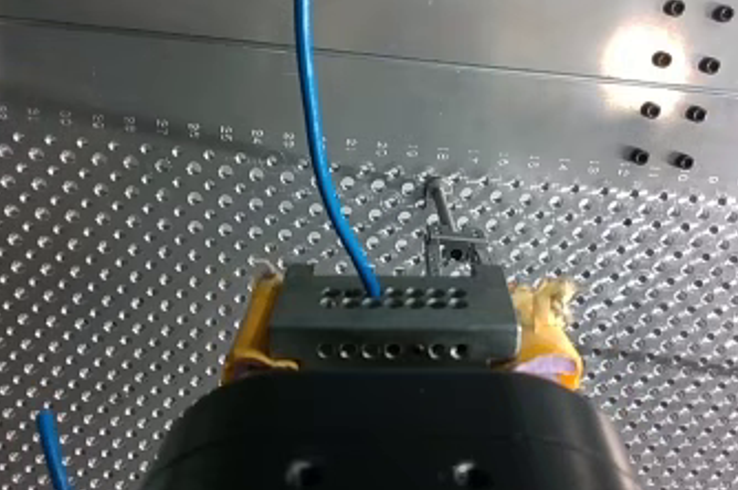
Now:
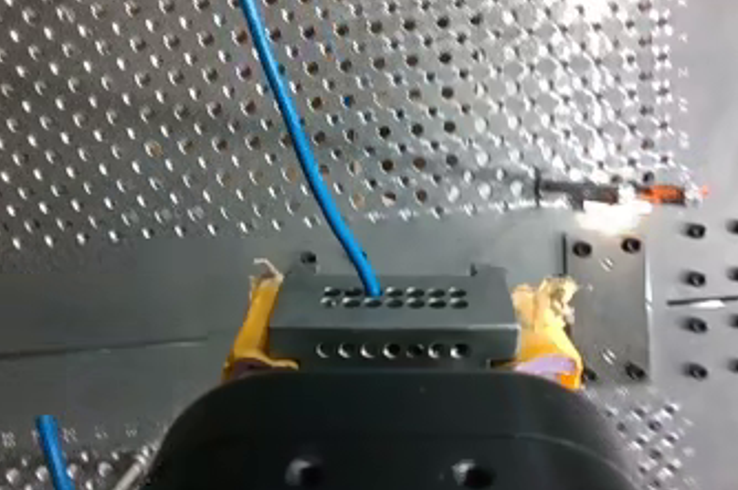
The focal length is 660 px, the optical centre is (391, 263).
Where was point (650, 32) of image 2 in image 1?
out of view
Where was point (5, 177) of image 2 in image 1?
out of view
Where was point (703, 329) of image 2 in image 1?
out of view
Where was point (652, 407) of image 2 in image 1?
out of view
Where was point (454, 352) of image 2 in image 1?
moved
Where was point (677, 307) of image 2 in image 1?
out of view
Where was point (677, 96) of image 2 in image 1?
out of view
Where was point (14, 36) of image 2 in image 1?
out of view
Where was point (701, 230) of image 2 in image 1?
out of view
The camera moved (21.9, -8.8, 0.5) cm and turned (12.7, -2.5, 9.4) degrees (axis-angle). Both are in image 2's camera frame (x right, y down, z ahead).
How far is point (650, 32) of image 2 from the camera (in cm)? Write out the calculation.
Same point in image 1: out of view, so can't triangulate
Depth by eye ~ 39.8 cm
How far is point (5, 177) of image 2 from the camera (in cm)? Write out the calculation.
Same point in image 1: out of view, so can't triangulate
Depth by eye ~ 40.6 cm
